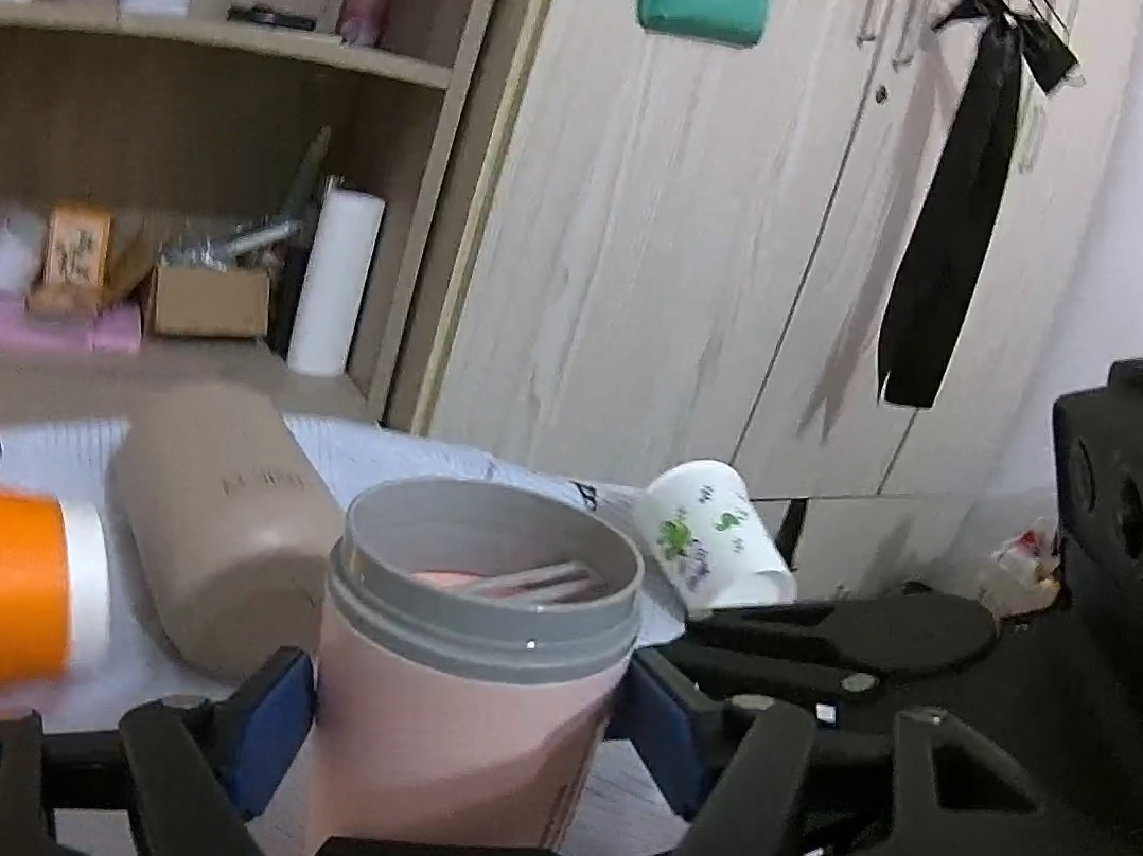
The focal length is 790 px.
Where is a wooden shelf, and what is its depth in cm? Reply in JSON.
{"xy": [156, 177], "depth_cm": 79.1}
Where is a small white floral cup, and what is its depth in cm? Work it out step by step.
Pixel: (713, 532)
Edges: (659, 573), (760, 519)
Size in pixels = √((760 − 659)² + (573 − 519)²) = 115 px
Actual size ≈ 5.9 cm
Depth = focal length × actual size / size in pixels = 790 × 5.9 / 115 = 40.5 cm
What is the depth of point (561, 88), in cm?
57.4
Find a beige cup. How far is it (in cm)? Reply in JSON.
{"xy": [230, 527], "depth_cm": 23.7}
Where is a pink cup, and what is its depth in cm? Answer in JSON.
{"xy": [453, 728], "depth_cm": 12.0}
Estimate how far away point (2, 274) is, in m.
0.686
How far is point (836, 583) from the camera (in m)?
1.155
